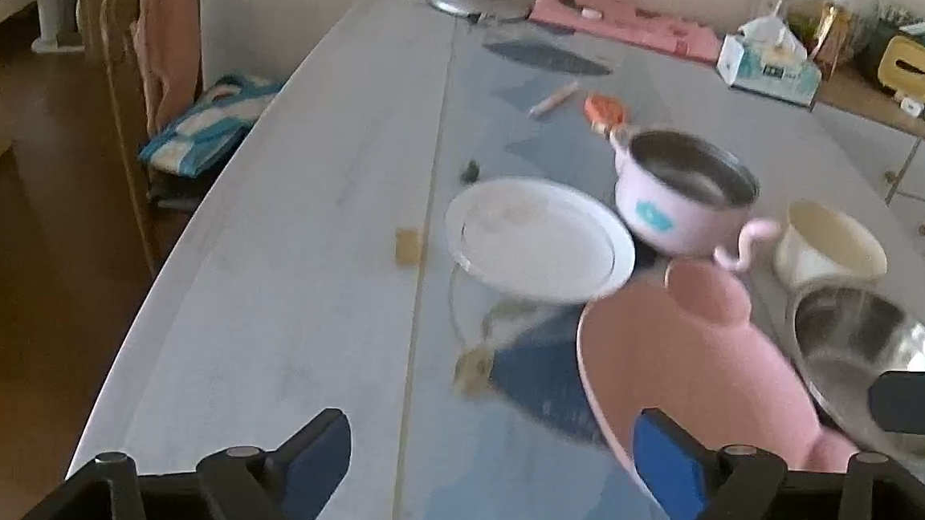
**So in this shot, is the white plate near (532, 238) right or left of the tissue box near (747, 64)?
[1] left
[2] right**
1

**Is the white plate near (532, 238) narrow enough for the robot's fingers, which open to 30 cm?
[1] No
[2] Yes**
2

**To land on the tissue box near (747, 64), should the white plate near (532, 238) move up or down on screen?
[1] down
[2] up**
2

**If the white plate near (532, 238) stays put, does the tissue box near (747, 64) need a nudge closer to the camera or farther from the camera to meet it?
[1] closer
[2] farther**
1

